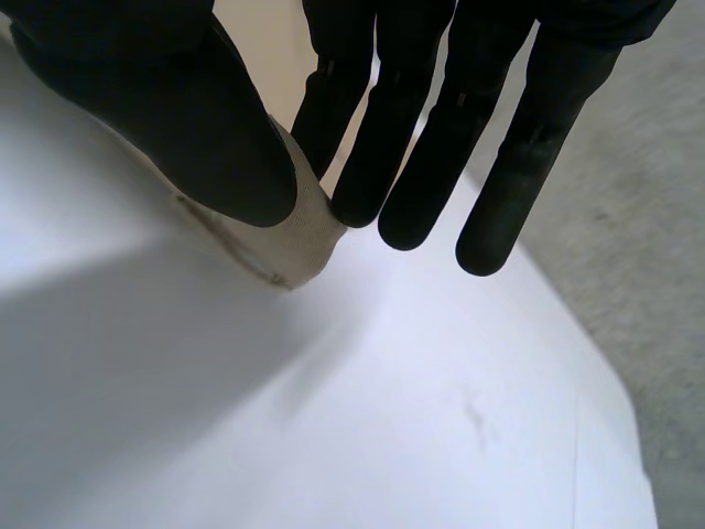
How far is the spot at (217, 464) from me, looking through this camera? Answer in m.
0.163 m.
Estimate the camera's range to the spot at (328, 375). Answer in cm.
22.6 cm.
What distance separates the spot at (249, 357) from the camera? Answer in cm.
19.8 cm.
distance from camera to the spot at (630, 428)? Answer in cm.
53.5 cm.
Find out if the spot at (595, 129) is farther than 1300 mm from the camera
Nope.
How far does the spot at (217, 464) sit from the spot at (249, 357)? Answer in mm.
48 mm.
